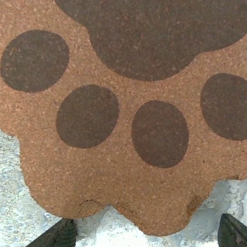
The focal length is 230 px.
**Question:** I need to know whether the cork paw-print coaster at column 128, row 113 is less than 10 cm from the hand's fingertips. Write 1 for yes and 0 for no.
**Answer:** 1

